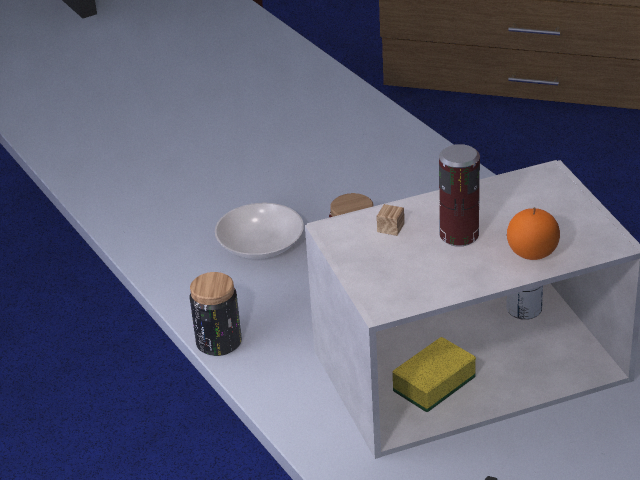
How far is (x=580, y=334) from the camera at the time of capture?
2.079m

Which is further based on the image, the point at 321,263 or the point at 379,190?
the point at 379,190

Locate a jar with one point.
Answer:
[215, 314]

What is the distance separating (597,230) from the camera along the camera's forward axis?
1914 mm

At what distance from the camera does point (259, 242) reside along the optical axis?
2.319 m

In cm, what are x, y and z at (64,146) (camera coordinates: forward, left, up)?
(260.3, 47.0, 17.2)

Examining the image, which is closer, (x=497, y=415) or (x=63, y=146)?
(x=497, y=415)

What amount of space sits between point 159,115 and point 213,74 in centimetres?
17.5

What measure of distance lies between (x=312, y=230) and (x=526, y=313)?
37.2 cm

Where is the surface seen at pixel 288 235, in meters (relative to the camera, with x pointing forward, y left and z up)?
(2.323, 0.052, 0.007)

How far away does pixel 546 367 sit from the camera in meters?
2.025

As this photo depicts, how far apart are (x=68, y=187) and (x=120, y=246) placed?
0.709 feet

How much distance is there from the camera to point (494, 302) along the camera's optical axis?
2150mm

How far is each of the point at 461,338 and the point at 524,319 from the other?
0.103 metres

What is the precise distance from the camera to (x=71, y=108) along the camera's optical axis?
2.714 meters

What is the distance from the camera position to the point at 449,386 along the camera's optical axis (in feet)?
6.479

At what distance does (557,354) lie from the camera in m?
2.046

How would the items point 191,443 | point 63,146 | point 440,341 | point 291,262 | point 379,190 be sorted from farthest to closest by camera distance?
point 191,443 → point 63,146 → point 379,190 → point 291,262 → point 440,341

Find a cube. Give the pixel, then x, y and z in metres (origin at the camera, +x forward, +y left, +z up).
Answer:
[390, 220], at (1.917, -0.096, 0.026)
